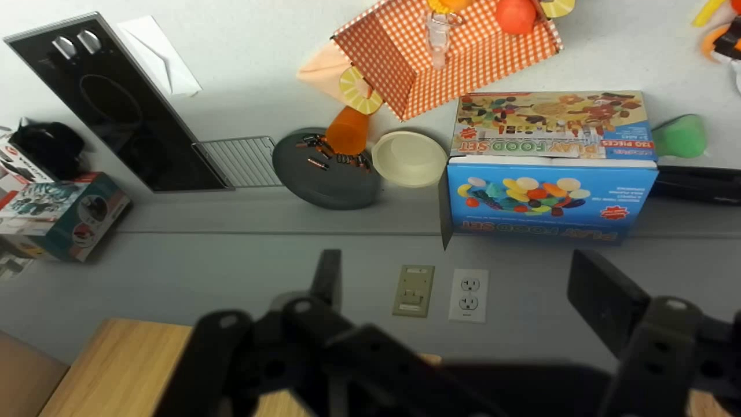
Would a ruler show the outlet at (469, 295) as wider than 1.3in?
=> Yep
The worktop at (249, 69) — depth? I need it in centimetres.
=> 85.1cm
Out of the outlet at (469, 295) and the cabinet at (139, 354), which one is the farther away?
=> The outlet
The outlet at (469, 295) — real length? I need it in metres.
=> 0.107m
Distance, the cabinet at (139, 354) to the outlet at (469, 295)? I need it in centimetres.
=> 56.3cm
